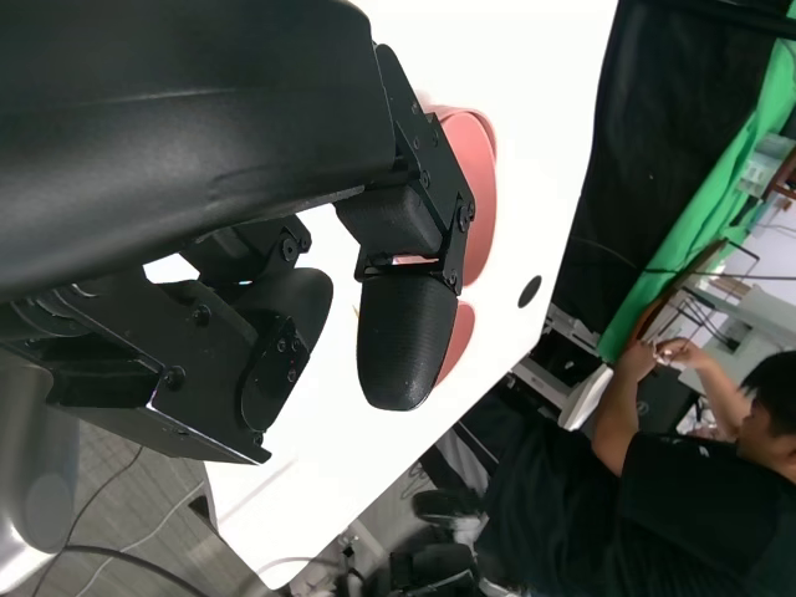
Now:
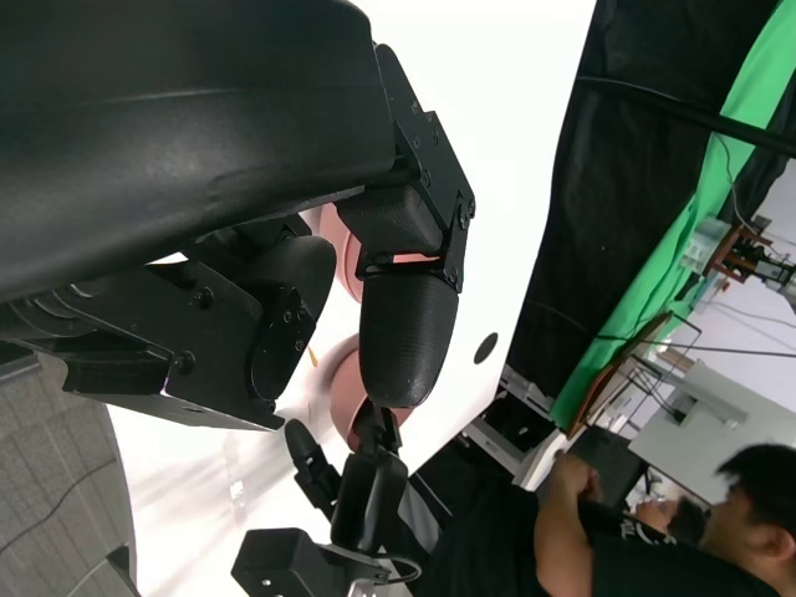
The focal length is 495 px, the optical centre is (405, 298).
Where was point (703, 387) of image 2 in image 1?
[759, 314]
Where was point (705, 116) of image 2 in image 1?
[769, 20]
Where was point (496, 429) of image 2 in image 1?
[542, 366]
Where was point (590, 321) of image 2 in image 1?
[637, 255]
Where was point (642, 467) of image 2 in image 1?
[693, 396]
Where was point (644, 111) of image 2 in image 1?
[698, 21]
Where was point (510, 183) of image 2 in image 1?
[549, 122]
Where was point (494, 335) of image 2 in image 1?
[538, 278]
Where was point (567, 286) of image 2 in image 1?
[613, 220]
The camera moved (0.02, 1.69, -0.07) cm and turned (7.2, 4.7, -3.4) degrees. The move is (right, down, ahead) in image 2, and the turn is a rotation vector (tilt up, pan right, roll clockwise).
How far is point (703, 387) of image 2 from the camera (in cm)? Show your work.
Same point in image 1: (759, 314)
Lens distortion: small
Without the rotation = (759, 314) rotated by (-7.2, -4.7, 3.4) degrees = (702, 393)
Shift in y = 393 - 387 = 6 px, too small to triangulate
Depth: about 156.1 cm
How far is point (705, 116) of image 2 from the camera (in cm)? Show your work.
Same point in image 1: (769, 20)
Lens distortion: small
Without the rotation = (769, 20) rotated by (-7.2, -4.7, 3.4) degrees = (705, 127)
Shift in y = 127 - 116 = 11 px
Pixels from centre = 127 - 298 = -171 px
Depth = (focal length * move down - pixels from centre * move ahead) / shift = (495 * 1.69 - (-171) * (-0.07)) / 11 = (836.55 - 11.97) / 11 = 824.58 / 11 = 75.0 cm
